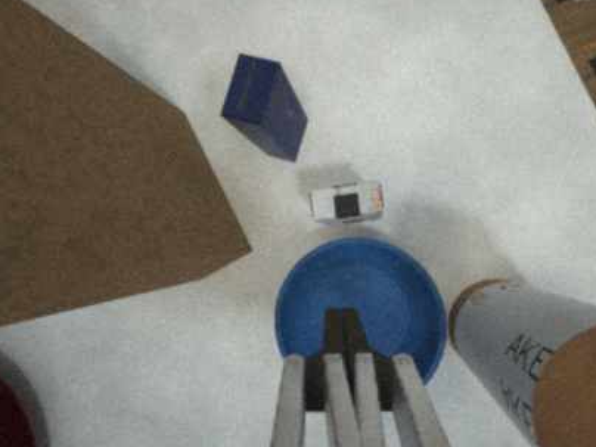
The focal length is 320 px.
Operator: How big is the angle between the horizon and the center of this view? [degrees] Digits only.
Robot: 77
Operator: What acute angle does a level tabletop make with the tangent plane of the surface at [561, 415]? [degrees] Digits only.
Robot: 90
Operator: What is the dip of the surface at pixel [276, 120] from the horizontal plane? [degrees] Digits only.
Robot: 90
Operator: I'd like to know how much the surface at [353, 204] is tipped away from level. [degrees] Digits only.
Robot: 0
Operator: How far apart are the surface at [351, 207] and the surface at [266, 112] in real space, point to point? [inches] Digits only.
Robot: 2.5
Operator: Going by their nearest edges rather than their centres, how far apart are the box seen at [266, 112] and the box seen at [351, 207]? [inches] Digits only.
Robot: 1.5
